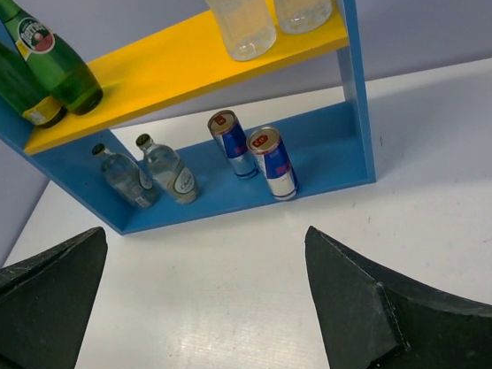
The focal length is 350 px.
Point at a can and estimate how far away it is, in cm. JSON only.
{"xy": [266, 146], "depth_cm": 51.3}
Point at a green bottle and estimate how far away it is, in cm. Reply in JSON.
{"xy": [1, 65], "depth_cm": 47.2}
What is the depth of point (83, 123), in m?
0.510
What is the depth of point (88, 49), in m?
0.796
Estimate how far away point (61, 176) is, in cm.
61.3
